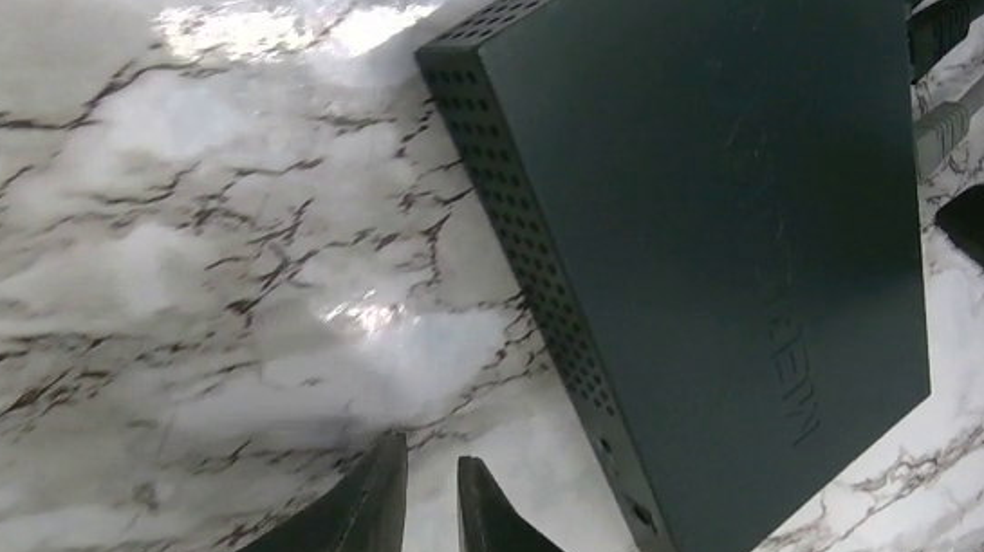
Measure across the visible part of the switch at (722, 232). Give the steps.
True span ≈ 10.1 cm
Opposite edges: (535, 318), (914, 145)
Apparent span = √((914 - 535)² + (318 - 145)²) = 417 px
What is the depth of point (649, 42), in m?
0.13
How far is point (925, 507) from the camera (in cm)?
29.9
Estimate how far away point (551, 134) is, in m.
0.12
